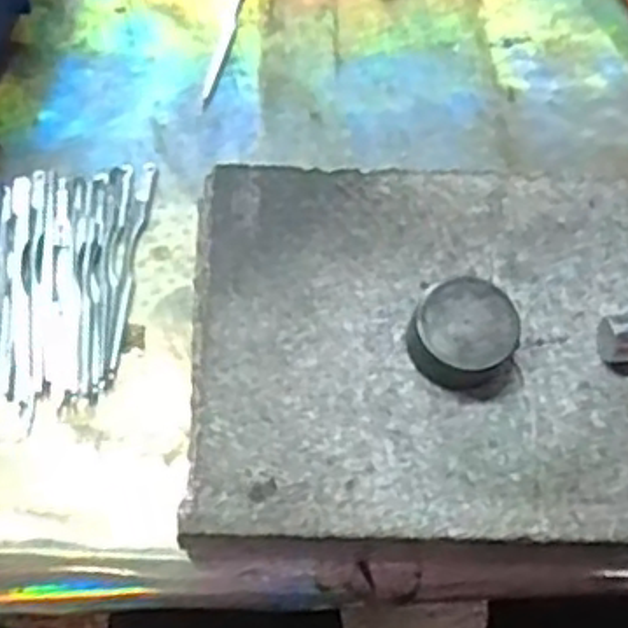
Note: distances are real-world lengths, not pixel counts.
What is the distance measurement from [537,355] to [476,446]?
46mm

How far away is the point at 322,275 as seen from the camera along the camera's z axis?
0.391 m

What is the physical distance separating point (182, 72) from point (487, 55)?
0.158 metres

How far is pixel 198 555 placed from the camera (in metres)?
0.398

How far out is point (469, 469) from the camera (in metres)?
0.363

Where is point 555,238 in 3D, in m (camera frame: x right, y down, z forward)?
(0.098, -0.030, 0.410)

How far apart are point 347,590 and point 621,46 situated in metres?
0.321

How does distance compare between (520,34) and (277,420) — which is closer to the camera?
(277,420)

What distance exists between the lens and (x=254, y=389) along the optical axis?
14.47 inches

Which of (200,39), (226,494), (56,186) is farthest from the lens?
(200,39)

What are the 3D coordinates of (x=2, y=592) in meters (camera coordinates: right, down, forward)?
(-0.128, 0.115, 0.392)

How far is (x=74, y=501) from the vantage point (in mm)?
401

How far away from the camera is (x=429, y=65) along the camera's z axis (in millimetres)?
517

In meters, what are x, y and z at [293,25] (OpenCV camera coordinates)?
(-0.011, -0.149, 0.517)

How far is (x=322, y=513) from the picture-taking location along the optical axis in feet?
1.154

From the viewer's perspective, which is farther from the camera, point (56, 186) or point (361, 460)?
point (56, 186)

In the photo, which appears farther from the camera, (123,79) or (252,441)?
(123,79)

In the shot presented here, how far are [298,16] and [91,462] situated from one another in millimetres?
258

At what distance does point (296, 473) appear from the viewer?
1.168ft

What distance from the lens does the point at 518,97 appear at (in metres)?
0.510

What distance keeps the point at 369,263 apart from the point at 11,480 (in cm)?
17.4

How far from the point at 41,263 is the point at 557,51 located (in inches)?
11.28

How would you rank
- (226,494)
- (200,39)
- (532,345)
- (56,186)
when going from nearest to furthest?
1. (226,494)
2. (532,345)
3. (56,186)
4. (200,39)
